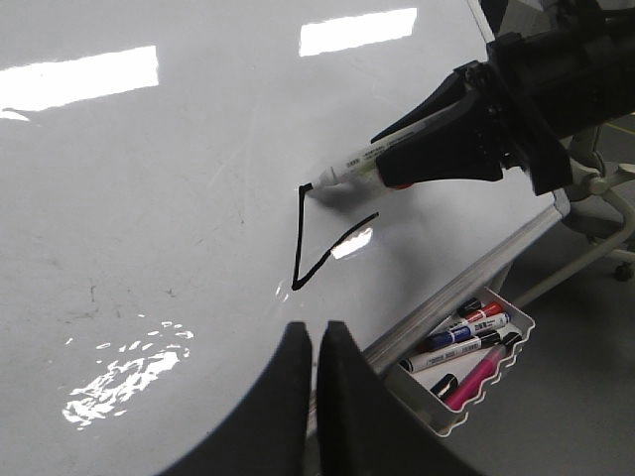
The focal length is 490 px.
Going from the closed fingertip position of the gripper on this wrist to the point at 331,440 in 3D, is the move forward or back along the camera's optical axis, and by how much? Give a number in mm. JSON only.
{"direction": "back", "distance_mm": 36}

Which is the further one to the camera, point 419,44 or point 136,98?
point 419,44

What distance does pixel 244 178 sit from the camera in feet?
0.950

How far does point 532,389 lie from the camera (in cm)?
132.7

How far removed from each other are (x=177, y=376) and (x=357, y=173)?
6.23 inches

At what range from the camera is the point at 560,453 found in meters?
1.196

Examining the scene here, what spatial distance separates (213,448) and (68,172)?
206 millimetres

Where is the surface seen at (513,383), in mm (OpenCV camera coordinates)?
(526, 445, 1329)

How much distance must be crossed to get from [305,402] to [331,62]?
311 millimetres

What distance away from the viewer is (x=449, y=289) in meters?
0.366

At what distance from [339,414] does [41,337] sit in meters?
0.184

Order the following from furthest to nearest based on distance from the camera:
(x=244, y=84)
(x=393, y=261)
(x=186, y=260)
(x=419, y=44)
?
(x=419, y=44) > (x=393, y=261) > (x=244, y=84) > (x=186, y=260)

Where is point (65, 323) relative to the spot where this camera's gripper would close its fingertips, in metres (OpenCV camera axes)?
(-0.111, 0.014, 0.103)

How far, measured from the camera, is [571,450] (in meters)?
1.207

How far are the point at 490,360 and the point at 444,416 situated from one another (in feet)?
0.309

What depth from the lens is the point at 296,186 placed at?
0.310 metres

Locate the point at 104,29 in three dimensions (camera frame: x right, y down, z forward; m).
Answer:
(-0.113, -0.100, 0.261)

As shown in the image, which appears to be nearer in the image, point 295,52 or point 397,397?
point 295,52

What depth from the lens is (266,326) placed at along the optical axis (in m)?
0.276

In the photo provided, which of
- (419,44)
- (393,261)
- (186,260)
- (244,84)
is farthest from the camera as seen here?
(419,44)

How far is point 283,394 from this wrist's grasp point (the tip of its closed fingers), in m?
0.037

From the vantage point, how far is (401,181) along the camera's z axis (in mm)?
309

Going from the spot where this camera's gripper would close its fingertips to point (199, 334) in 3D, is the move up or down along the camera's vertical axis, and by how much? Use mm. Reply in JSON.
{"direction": "down", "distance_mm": 27}

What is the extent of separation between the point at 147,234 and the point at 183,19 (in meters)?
0.133

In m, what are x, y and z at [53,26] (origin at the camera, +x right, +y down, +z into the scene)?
(-0.132, -0.096, 0.246)

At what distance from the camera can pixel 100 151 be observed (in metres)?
0.245

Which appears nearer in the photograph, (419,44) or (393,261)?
(393,261)
